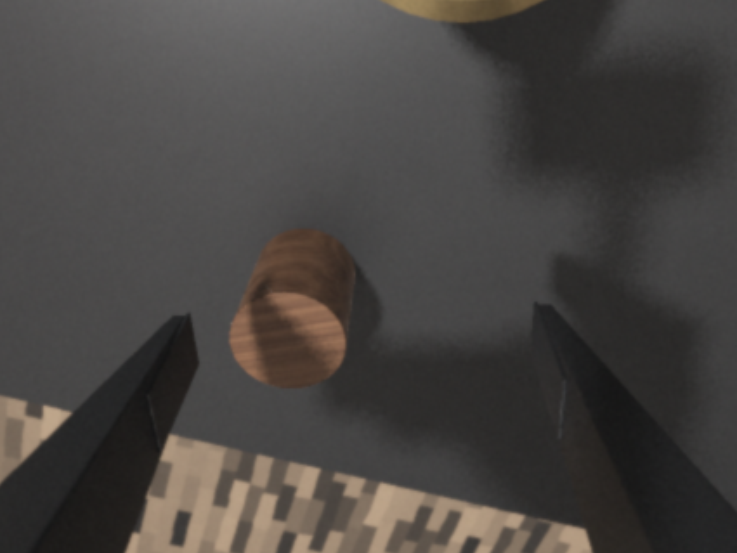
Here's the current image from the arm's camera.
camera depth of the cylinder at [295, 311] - 23.3 cm
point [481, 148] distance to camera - 25.3 cm
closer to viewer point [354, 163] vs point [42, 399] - point [354, 163]
